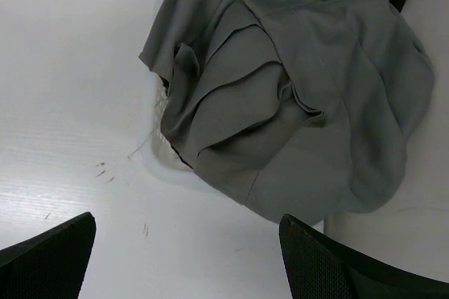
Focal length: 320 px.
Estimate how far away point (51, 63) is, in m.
0.39
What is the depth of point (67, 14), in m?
0.40
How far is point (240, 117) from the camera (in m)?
0.33
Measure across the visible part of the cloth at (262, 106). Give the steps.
Actual span ≈ 25.5 cm
Endpoints: (167, 106), (427, 106)
Apparent span = 427 − 167 = 260 px
